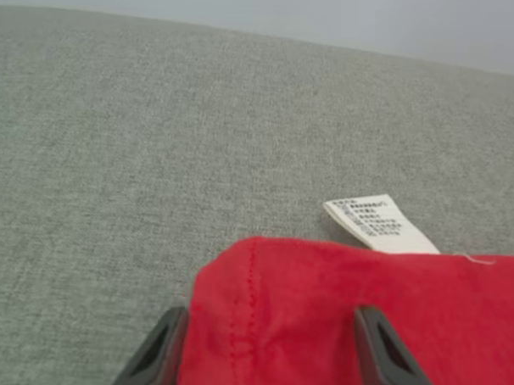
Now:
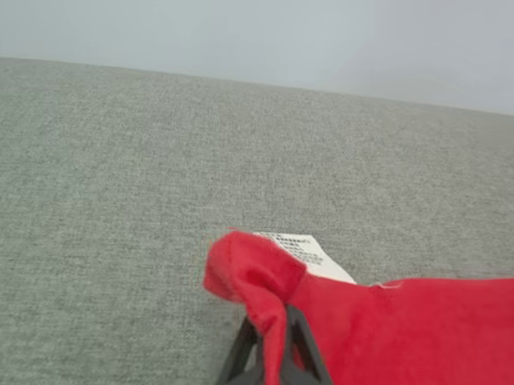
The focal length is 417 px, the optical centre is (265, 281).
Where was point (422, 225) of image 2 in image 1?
[496, 198]
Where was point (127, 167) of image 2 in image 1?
[193, 125]
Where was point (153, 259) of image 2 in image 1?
[226, 220]
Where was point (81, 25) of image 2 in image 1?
out of view
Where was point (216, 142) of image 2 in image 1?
[280, 102]
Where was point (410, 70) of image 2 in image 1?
[466, 34]
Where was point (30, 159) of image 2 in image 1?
[95, 113]
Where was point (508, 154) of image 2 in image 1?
out of view
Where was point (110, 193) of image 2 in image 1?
[178, 152]
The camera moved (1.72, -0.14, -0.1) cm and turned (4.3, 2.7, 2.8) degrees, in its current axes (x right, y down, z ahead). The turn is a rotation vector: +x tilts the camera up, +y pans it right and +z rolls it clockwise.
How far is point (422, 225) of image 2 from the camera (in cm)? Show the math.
Same point in image 1: (496, 198)
Lens distortion: small
With the camera's turn undone = (496, 198) rotated by (-4.3, -2.7, -2.8) degrees = (465, 221)
Parallax in x = 465 - 422 = 43 px
Pixels from centre = 465 - 265 = 200 px
Depth = (focal length * move right - pixels from centre * move ahead) / parallax = (417 * 1.72 - 200 * (-0.1)) / 43 = (717.24 - (-20)) / 43 = 737.24 / 43 = 17.1 cm
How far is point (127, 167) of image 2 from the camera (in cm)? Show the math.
Same point in image 1: (193, 125)
Lens distortion: small
With the camera's turn undone = (193, 125) rotated by (-4.3, -2.7, -2.8) degrees = (168, 163)
Parallax in x = 168 - 127 = 41 px
Pixels from centre = 168 - 265 = -97 px
Depth = (focal length * move right - pixels from centre * move ahead) / parallax = (417 * 1.72 - (-97) * (-0.1)) / 41 = (717.24 - 9.7) / 41 = 707.54 / 41 = 17.3 cm
